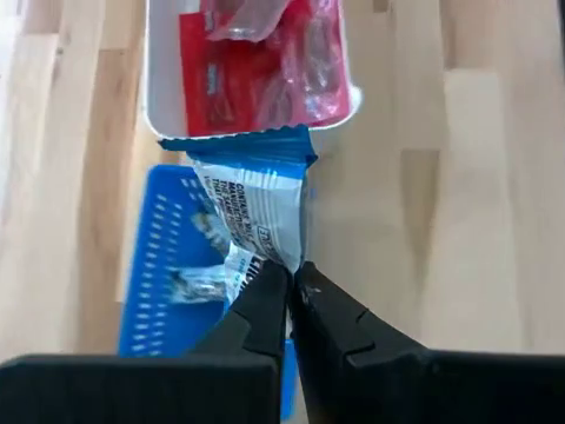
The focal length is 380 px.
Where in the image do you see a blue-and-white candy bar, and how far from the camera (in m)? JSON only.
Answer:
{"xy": [254, 194], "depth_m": 0.096}

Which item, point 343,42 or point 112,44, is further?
point 112,44

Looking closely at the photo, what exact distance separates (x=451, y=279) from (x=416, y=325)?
1.73 inches

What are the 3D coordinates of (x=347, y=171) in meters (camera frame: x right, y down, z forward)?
(0.052, -0.033, 0.315)

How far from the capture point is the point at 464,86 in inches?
12.82

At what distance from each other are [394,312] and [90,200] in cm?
26.5

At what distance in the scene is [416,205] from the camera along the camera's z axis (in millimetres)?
308

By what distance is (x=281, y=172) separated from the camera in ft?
0.31

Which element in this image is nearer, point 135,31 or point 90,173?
point 90,173

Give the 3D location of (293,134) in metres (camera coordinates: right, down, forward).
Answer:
(0.002, -0.019, 0.092)

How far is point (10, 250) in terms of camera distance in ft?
1.01

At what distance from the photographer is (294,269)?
9.8cm

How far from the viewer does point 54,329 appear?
11.61 inches

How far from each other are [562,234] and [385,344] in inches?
12.01

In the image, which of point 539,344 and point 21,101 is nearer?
point 539,344

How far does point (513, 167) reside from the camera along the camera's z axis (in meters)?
0.31

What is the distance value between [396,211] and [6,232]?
330mm

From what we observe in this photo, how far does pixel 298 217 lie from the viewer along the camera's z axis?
0.09 metres
